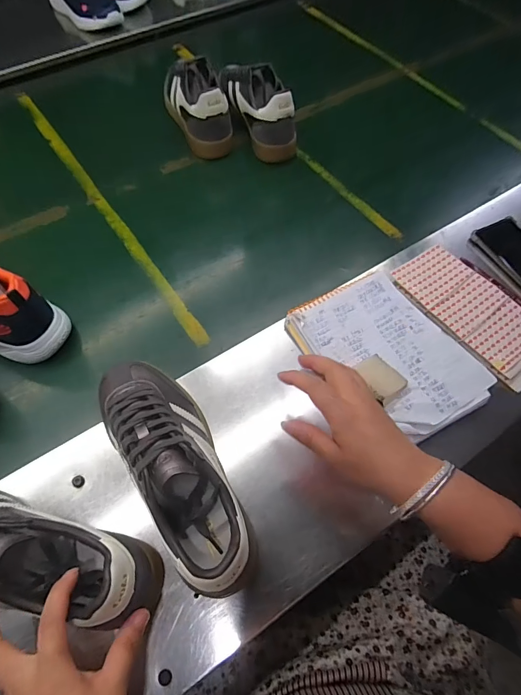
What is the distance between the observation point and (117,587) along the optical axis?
0.253 metres

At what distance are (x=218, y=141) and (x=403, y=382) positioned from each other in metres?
0.513

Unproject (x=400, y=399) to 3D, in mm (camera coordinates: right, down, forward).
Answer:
(158, 62, 430)

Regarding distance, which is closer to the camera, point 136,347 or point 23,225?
point 136,347

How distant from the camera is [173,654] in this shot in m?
0.304

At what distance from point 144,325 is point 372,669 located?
0.472m

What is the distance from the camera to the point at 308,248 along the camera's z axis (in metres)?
0.589

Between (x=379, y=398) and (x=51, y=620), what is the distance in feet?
1.162

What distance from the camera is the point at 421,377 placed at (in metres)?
0.445

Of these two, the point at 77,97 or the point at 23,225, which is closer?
the point at 23,225

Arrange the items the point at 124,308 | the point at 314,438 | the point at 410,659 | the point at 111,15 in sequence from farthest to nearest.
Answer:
the point at 111,15 > the point at 124,308 > the point at 410,659 > the point at 314,438

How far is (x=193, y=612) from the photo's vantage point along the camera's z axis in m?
0.320

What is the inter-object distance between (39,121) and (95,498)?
71.8 cm

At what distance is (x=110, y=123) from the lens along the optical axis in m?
0.981

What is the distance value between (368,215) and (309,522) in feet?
1.579

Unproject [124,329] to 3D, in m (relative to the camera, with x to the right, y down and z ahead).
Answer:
(-0.184, -0.021, 0.515)

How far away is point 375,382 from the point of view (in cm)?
43.6

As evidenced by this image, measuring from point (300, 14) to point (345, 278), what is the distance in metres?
0.789

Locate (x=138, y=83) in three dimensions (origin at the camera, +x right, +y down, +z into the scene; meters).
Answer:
(-0.280, -0.593, 0.938)

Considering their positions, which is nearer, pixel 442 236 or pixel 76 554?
pixel 76 554

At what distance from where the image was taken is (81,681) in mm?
231

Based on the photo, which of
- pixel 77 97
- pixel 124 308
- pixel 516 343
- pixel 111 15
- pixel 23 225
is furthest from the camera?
pixel 77 97

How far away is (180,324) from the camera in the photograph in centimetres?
52.0
